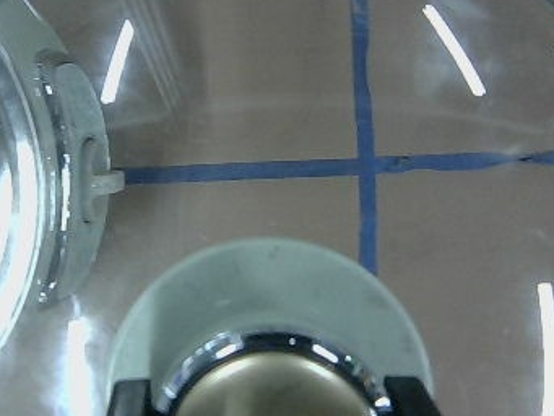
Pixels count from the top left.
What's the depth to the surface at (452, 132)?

That's 44.4 cm.

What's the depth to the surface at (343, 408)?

That's 14.0 cm.

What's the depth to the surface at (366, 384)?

That's 14.3 cm.

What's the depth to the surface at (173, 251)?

That's 44.1 cm.

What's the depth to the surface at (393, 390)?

That's 15.3 cm.

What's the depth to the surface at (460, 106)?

That's 44.1 cm.

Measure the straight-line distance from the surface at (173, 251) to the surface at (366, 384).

About 30.8 cm, straight-line.

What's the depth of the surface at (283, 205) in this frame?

Roughly 44.3 cm from the viewpoint.

